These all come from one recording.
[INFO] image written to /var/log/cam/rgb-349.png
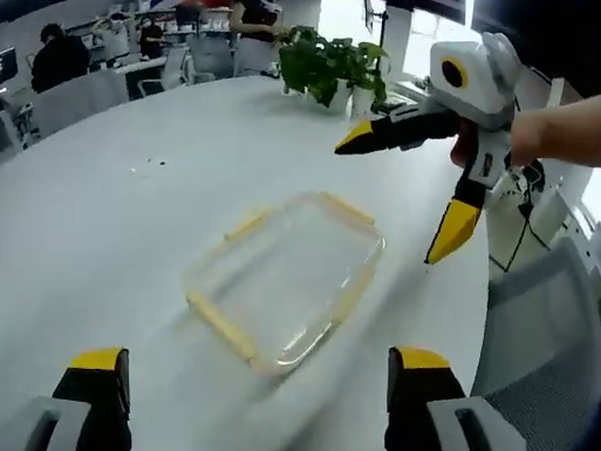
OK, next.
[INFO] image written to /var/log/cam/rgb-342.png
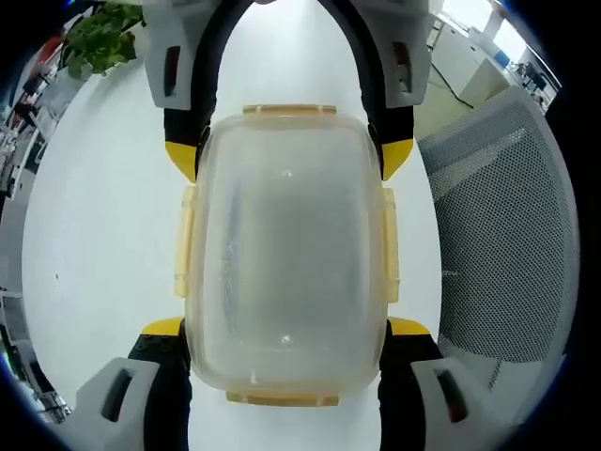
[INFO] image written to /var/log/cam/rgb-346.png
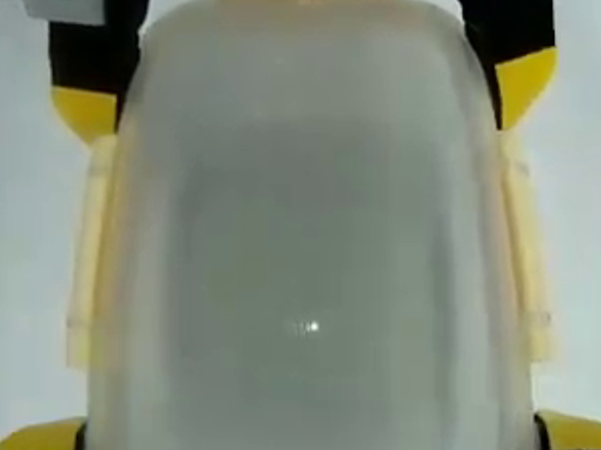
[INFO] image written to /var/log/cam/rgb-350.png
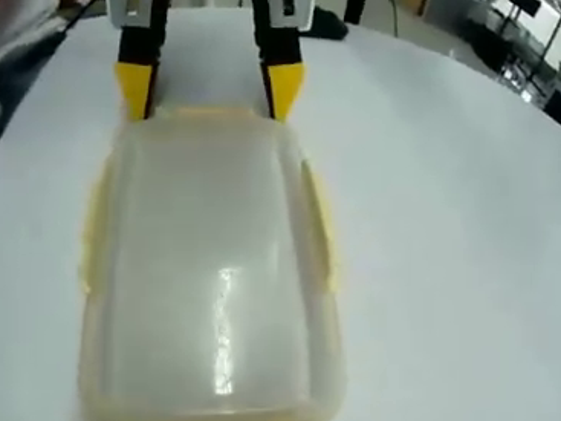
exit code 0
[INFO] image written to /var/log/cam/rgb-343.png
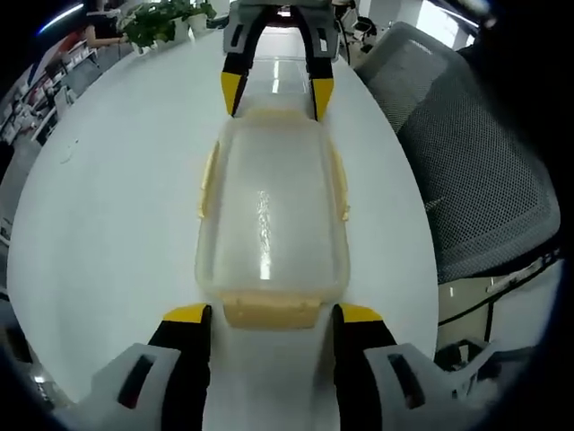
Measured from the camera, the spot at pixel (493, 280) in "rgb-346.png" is 11cm away.
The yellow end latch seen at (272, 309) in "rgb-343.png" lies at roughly 11cm from the camera.
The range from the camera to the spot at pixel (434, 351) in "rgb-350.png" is 15cm.
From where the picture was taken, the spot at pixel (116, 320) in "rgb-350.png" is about 12cm away.
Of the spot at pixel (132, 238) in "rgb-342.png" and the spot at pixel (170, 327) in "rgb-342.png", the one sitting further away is the spot at pixel (132, 238) in "rgb-342.png".
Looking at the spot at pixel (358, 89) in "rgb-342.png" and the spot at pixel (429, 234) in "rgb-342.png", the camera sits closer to the spot at pixel (429, 234) in "rgb-342.png".
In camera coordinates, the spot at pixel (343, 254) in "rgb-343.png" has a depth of 14cm.
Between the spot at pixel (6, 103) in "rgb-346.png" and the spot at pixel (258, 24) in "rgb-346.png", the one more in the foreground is the spot at pixel (258, 24) in "rgb-346.png".
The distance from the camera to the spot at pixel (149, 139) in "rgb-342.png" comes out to 20cm.
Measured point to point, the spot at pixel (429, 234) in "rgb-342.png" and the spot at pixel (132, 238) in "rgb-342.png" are 32cm apart.
